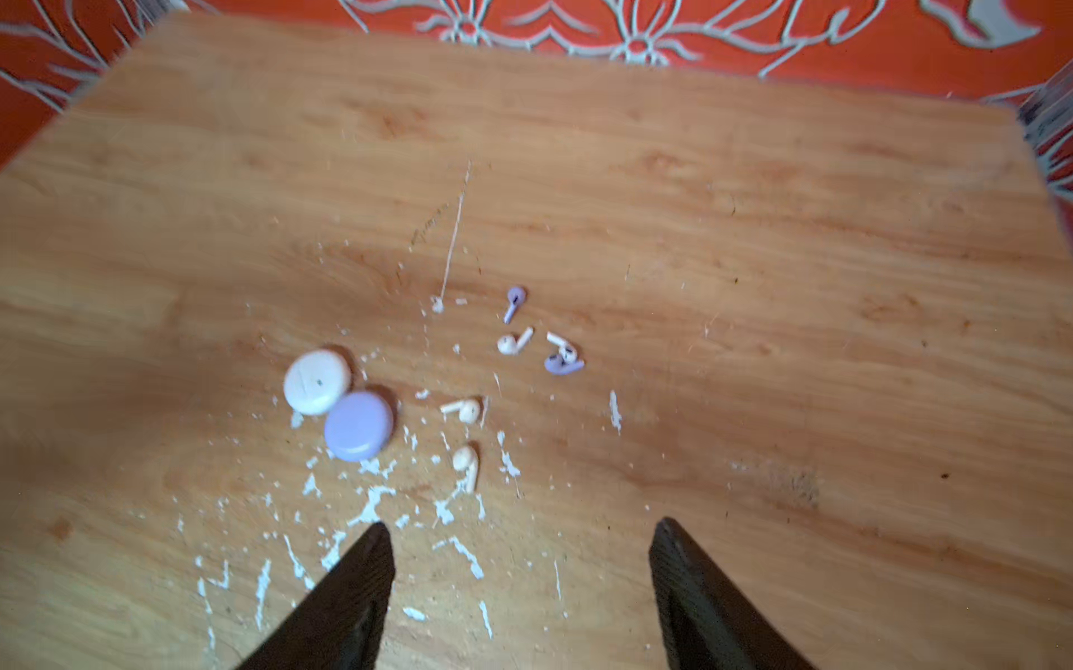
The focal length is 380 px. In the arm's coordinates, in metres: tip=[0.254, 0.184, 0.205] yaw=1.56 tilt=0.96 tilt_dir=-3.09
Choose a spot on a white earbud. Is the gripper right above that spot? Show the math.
White earbud: at (508, 345)
Going straight down, the gripper lands at: (542, 537)
Gap right in the picture ≈ -0.023 m
Gap up in the picture ≈ 0.132 m
Picture right, in the arm's axes = (cos(yaw), sin(yaw)) = (cos(1.56), sin(1.56)) = (0.011, 1.000)
Picture up, in the arm's axes = (-sin(yaw), cos(yaw)) = (-1.000, 0.011)
Move = gap right * picture right + gap up * picture up = -0.023 * (0.011, 1.000) + 0.132 * (-1.000, 0.011) = (-0.132, -0.022) m
Goal = tip + move = (0.254, 0.184) + (-0.132, -0.022) = (0.122, 0.162) m
Length of the move = sqrt((-0.132)^2 + (-0.022)^2) = 0.134 m
Lined up (within 0.02 m)? 0.134 >= 0.02, so no
